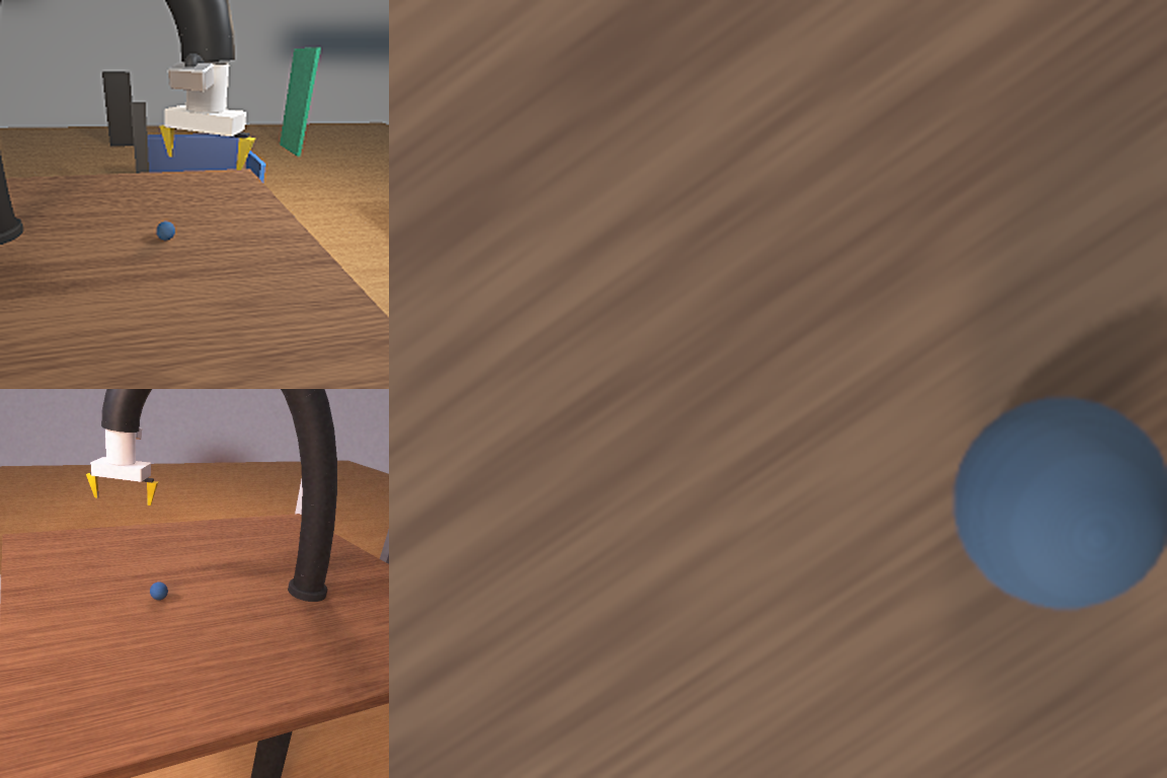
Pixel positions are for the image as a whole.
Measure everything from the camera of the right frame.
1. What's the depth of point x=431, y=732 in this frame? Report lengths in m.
0.334 m
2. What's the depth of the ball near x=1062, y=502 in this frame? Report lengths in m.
0.302 m
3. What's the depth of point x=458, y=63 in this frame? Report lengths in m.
0.302 m
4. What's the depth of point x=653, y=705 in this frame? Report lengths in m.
0.341 m
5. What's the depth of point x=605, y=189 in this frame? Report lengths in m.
0.313 m
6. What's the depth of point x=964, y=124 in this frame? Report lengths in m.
0.321 m
